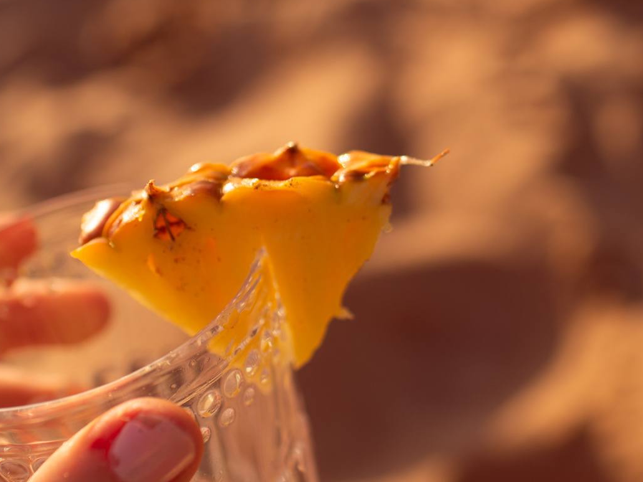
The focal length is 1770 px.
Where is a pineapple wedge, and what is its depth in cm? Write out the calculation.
Position in the image: (240, 222)
Opposite edges: (73, 255), (441, 156)
Apparent size = sqrt((441 - 73)^2 + (255 - 156)^2) = 381 px
Physical size: about 8.2 cm
Depth = focal length * physical size / apparent size = 1770 * 8.2 / 381 = 38.1 cm
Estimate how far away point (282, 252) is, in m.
0.390
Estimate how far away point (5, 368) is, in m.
0.479
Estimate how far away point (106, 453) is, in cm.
35.6
